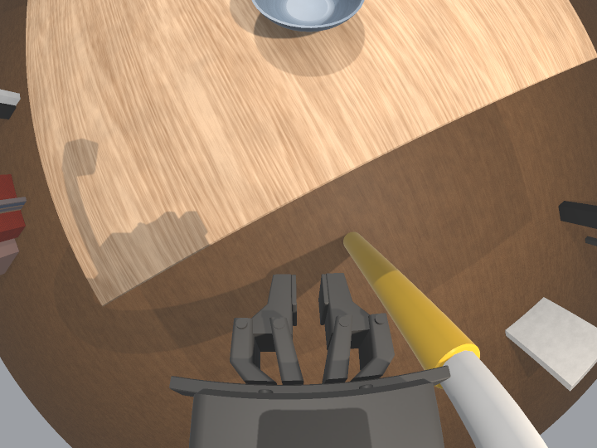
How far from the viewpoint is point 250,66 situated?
0.872 ft

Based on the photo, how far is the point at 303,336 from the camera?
1.26 metres

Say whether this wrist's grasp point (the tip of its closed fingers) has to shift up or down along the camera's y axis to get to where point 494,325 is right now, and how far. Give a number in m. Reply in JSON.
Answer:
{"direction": "down", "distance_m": 0.618}

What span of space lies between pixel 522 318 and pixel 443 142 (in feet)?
4.35

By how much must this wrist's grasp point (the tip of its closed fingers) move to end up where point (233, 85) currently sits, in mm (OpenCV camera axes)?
(-80, -192, 142)

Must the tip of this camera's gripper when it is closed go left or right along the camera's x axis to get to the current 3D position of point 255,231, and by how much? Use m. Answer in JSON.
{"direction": "left", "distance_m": 0.197}

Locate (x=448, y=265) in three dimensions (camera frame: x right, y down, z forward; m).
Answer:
(0.775, 0.212, 1.202)

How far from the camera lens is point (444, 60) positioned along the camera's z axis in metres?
0.26

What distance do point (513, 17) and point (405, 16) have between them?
23.8cm

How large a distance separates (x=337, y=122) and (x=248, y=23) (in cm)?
17.1

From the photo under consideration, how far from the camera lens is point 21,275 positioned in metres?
1.25

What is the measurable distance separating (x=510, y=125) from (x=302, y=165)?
151.2cm

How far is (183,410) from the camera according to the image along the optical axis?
1.38 m

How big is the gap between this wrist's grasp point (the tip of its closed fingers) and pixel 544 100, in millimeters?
2004

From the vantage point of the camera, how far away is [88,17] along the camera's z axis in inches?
9.48

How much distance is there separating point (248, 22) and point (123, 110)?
0.647 ft

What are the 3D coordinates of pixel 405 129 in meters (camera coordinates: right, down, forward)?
(0.125, -0.110, 0.277)

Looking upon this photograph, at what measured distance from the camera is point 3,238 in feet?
3.35

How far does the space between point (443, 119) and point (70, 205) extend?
53.1 centimetres

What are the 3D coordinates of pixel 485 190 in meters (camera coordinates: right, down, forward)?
(0.984, -0.177, 1.138)

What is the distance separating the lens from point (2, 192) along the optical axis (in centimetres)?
100.5

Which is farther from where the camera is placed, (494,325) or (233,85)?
(494,325)

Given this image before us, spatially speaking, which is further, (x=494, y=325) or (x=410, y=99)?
(x=494, y=325)

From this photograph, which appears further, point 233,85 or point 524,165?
point 524,165

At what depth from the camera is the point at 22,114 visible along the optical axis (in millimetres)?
1050
